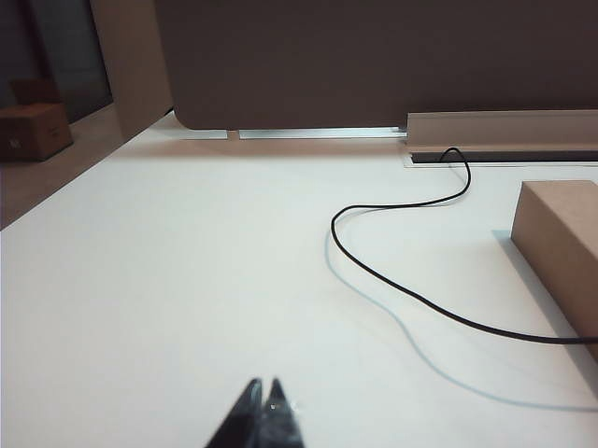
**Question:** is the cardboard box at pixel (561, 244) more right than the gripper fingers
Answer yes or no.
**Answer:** Yes

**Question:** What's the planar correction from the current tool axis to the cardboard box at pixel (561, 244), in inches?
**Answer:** 8.5 inches to the right, 4.1 inches down

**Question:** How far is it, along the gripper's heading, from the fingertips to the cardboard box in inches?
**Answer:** 9.4 inches

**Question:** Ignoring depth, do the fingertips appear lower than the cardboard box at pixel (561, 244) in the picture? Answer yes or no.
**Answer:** Yes

